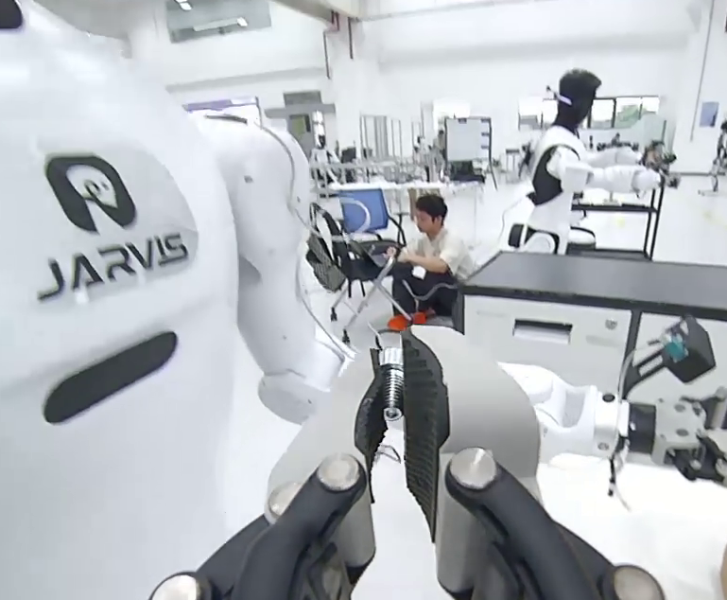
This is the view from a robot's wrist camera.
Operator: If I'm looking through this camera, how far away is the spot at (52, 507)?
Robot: 0.219 m
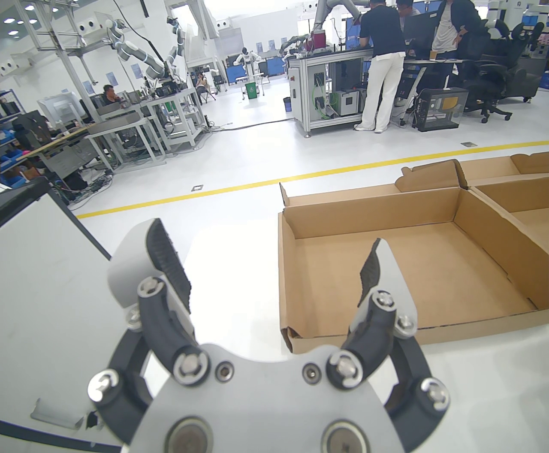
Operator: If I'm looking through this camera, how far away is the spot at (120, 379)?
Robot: 0.064 m
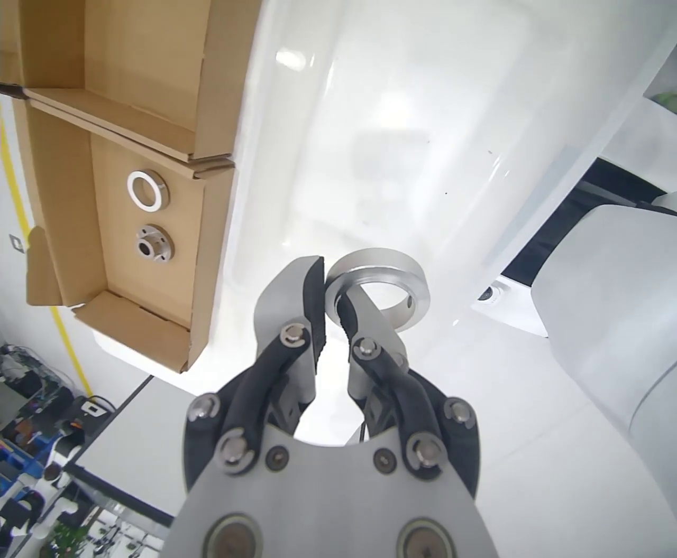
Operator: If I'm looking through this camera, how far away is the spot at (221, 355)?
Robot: 0.456 m
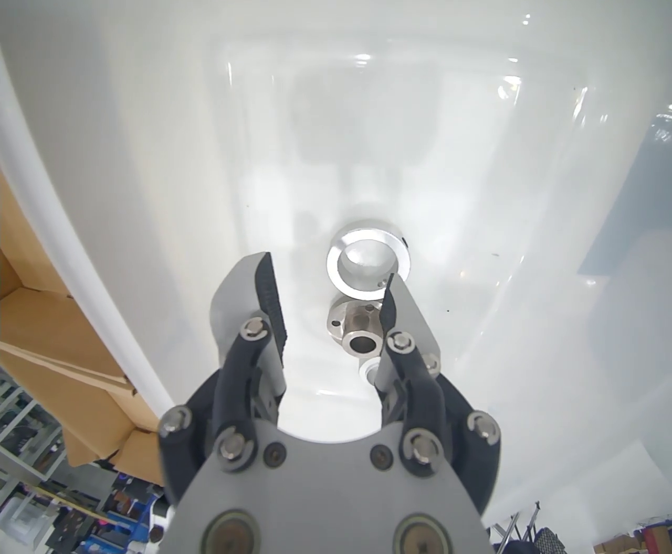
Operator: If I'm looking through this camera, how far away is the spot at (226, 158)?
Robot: 0.143 m
